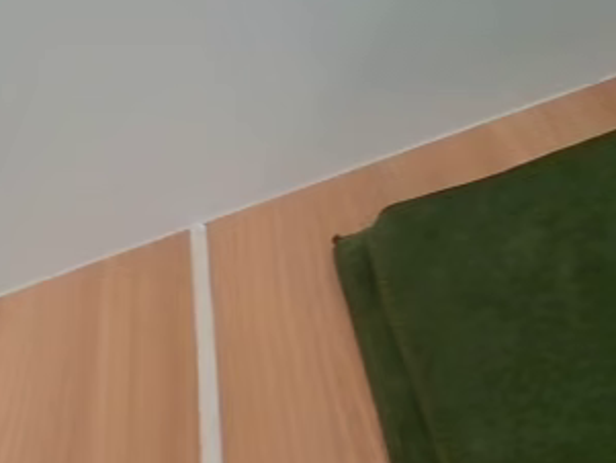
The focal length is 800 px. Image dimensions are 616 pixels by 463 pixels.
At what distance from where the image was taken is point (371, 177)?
1.729 feet

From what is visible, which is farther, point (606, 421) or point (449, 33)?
point (449, 33)

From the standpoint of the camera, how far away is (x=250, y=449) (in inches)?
16.17

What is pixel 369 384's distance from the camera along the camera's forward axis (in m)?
0.416

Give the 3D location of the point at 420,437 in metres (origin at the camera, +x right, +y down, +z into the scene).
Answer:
(0.053, 0.099, 0.382)

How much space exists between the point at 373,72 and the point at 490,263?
0.445ft

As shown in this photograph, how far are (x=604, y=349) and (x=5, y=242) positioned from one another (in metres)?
0.386

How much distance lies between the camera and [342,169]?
53.7 centimetres

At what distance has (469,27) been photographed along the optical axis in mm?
479

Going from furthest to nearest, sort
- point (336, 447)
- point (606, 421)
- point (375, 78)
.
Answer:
point (375, 78) > point (336, 447) > point (606, 421)

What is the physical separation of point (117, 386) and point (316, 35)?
0.238 m

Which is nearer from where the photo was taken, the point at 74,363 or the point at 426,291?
the point at 426,291

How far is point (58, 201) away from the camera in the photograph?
1.713 ft

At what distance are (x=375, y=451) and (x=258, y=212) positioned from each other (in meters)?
0.206

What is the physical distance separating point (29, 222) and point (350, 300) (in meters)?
0.232

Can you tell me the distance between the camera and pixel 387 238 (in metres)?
0.471

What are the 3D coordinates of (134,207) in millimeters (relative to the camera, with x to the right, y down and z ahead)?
(-119, -16, 536)

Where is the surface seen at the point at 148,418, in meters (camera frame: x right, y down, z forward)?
(-0.092, 0.108, 0.447)

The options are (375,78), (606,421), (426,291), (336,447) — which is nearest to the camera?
(606,421)

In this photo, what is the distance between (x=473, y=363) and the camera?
1.309 feet

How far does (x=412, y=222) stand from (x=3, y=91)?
0.827 feet

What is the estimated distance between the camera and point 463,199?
0.477 meters

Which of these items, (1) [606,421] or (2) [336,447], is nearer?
(1) [606,421]
